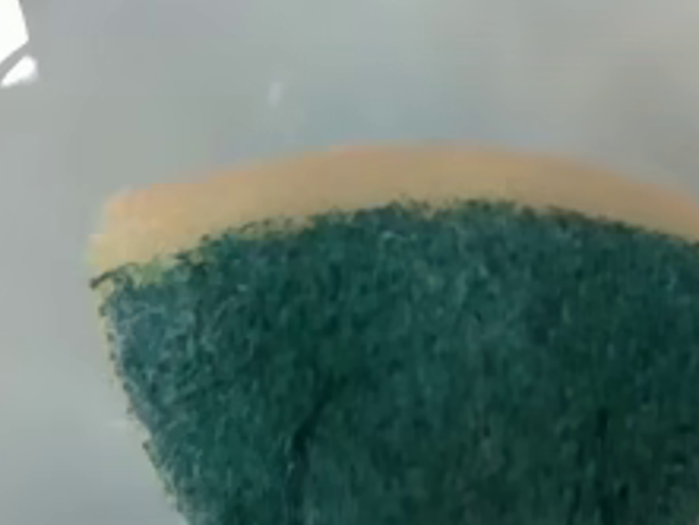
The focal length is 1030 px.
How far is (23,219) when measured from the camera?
154mm

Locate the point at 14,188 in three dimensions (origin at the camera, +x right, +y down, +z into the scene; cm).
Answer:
(-4.8, -1.1, 15.4)

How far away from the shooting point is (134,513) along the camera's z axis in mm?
160

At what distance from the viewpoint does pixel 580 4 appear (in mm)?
152

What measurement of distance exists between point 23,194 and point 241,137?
32 mm

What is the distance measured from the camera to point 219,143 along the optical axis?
0.154 metres

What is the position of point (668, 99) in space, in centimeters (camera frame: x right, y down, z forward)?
(4.9, -2.5, 15.4)

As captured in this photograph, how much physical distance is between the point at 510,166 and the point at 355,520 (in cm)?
8.7

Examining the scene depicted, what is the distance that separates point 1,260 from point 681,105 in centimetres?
10.4

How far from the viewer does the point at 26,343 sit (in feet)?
0.513

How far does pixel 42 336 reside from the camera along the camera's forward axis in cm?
15.6

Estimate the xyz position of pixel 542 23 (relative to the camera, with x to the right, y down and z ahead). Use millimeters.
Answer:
(29, -36, 153)

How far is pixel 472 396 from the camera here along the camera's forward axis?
0.253 ft

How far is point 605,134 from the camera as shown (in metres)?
0.154

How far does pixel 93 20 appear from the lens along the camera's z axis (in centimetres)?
15.2
